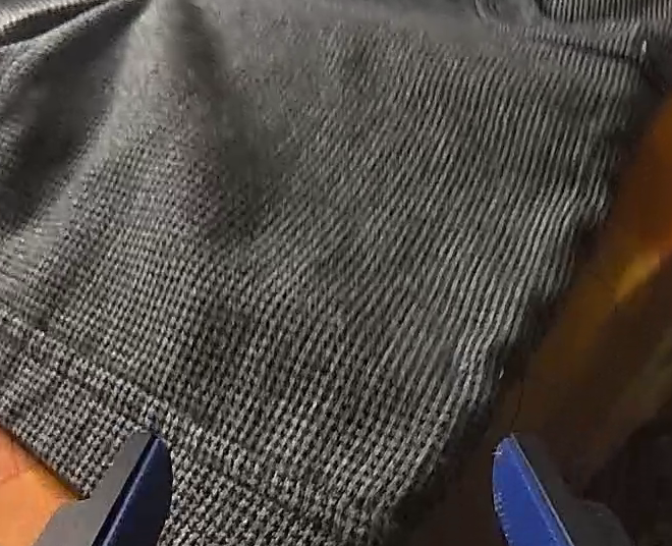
Say the depth of the spot at pixel <87, 493>. Use millimetres. Roughly is fine.
=> Approximately 143mm
Please report the distance between the lens and the spot at pixel <455, 280>. Use millimetres. Roughly is fine.
=> Approximately 167mm
I'd like to know the distance between the spot at pixel <455, 280> and the spot at pixel <159, 285>. Use millimetres. Roughly is fine.
=> Approximately 82mm
